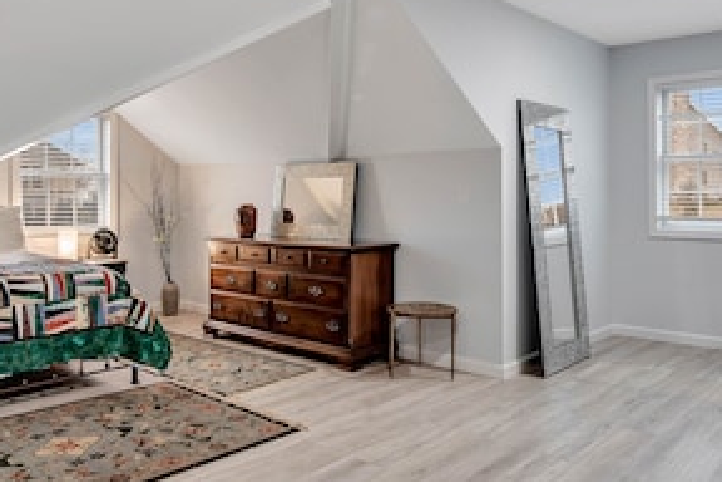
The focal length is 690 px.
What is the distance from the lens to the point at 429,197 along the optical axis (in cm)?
523

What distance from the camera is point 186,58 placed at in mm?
3444

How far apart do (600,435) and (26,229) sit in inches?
200

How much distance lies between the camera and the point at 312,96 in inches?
195

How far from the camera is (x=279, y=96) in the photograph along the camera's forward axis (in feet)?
17.0

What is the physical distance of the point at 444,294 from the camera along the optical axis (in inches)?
205

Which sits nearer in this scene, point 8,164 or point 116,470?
point 116,470

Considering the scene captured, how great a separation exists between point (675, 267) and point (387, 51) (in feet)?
10.6

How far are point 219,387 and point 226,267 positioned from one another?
5.21 ft

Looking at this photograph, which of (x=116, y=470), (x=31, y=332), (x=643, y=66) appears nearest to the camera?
(x=116, y=470)

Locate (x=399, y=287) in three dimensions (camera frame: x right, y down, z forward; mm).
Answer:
(288, 339, 5467)

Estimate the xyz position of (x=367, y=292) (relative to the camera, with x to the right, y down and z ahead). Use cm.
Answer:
(3, 36, 523)

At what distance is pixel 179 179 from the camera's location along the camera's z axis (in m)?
7.24

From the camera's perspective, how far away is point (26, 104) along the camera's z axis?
10.3ft

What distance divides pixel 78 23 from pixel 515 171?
316cm

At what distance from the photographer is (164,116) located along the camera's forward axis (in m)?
6.34

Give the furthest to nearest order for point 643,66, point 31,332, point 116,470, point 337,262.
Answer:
1. point 643,66
2. point 337,262
3. point 31,332
4. point 116,470

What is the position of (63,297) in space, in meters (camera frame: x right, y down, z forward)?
(-1.82, 0.33, 4.21)

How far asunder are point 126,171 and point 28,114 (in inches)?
145

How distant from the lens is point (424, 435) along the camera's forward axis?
3806 millimetres

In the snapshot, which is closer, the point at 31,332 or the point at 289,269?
the point at 31,332

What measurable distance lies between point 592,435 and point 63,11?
337 centimetres

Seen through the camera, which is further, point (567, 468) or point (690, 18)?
point (690, 18)
